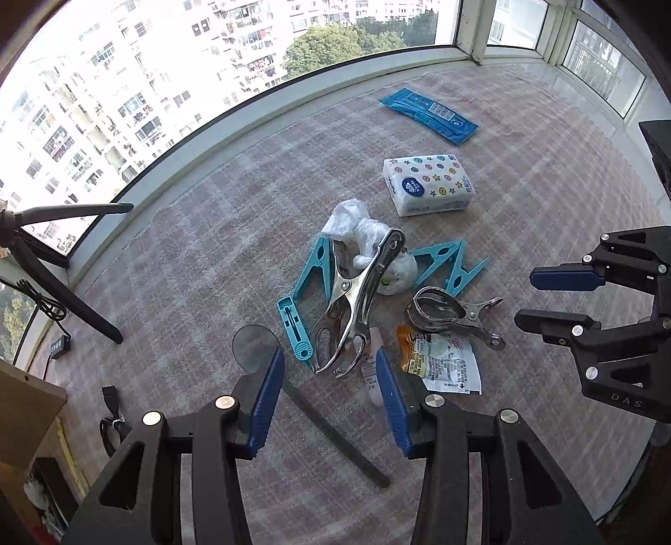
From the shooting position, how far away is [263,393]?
0.08 metres

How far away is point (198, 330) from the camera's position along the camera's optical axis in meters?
0.20

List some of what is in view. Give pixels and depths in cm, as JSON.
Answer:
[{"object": "big steel clamp", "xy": [357, 302], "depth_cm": 16.3}]

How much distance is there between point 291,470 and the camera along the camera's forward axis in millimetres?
158

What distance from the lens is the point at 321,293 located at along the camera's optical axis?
0.665 feet

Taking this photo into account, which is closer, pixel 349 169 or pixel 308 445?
pixel 308 445

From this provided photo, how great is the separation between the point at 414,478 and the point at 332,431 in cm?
7.7

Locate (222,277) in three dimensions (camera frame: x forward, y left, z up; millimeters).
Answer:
(215, 97, 6)

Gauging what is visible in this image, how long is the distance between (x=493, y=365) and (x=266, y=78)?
41.4 centimetres

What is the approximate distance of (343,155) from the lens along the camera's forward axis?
25.0cm

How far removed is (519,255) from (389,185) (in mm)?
143

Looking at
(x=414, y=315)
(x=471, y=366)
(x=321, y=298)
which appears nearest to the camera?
(x=471, y=366)

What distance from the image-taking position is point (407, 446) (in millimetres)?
62

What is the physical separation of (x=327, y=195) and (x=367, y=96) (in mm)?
196

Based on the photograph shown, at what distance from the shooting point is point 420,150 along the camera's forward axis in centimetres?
24.6

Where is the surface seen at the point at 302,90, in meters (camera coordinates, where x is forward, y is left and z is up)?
(0.280, 0.040, 0.267)

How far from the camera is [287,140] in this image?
0.872 ft

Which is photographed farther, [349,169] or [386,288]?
[349,169]
